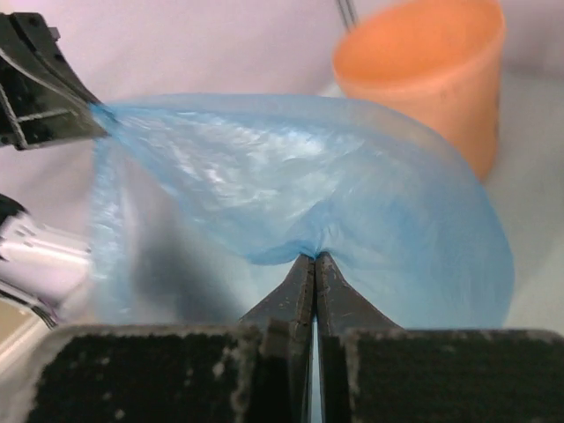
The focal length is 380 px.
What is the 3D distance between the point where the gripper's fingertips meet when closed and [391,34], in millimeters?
573

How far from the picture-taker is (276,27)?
87.6cm

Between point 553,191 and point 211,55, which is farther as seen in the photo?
point 211,55

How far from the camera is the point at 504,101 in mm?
689

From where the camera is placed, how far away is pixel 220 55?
0.843m

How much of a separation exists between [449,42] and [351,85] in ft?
0.746

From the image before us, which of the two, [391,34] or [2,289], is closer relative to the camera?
[391,34]

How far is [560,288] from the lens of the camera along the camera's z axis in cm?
45.4

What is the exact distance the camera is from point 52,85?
0.298 m

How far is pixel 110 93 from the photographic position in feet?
2.529

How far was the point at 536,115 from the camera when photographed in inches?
25.03

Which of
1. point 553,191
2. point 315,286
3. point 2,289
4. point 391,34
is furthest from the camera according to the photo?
point 2,289

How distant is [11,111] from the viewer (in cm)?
31.2

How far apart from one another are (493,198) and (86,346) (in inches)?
25.41

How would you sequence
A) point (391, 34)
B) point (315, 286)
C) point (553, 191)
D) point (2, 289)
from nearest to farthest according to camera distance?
point (315, 286)
point (553, 191)
point (391, 34)
point (2, 289)

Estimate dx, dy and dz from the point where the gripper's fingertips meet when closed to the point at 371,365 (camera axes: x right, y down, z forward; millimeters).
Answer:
(-4, -4, -117)

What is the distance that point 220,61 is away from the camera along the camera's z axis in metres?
0.848

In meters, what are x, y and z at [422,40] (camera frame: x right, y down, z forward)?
(0.234, -0.285, 0.610)

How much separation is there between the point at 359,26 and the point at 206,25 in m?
0.365

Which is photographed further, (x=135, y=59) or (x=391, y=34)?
(x=135, y=59)

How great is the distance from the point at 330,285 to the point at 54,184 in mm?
844

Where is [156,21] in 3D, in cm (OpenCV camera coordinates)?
(-24.0, -36.6, 75.2)

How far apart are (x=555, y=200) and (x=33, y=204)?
94.1 cm

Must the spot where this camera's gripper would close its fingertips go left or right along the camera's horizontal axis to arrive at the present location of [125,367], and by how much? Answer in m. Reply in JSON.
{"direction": "left", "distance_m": 0.025}

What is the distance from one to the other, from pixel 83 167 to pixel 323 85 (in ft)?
1.996

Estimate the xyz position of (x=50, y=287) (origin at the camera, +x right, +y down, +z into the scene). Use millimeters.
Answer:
(-506, 168, 877)

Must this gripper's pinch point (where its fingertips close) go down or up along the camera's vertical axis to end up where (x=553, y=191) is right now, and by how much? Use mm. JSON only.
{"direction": "up", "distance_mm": 47}
